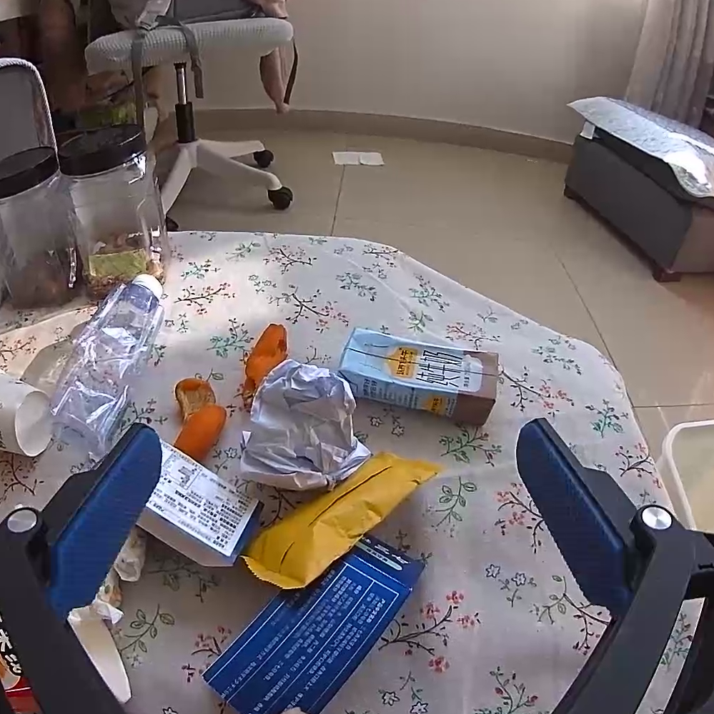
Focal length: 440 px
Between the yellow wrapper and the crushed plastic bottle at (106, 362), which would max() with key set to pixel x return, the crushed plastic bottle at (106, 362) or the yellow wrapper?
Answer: the yellow wrapper
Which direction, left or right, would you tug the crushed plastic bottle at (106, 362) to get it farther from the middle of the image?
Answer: left
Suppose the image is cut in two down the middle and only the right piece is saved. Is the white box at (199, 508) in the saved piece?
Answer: no
